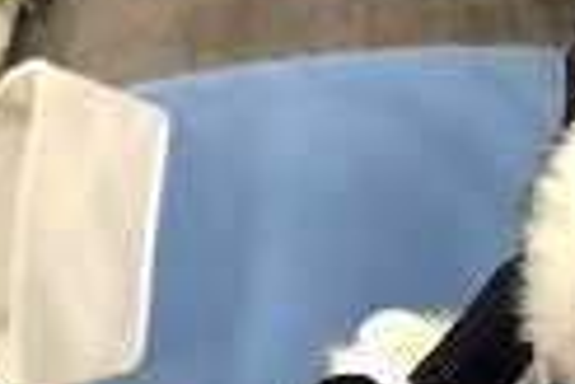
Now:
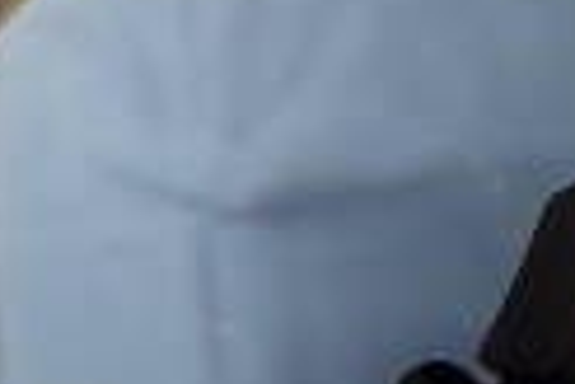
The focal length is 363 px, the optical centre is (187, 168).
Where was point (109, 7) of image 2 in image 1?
[481, 148]
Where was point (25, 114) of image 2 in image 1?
[332, 206]
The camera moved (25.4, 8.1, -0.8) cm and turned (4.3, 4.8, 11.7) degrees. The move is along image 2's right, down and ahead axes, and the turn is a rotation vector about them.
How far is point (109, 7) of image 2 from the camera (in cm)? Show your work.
In image 1: (481, 148)
Lens distortion: too large to triangulate
Depth by eye ≈ 25.3 cm
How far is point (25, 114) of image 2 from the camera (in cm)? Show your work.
In image 1: (332, 206)
Lens distortion: too large to triangulate
Depth by eye ≈ 31.3 cm
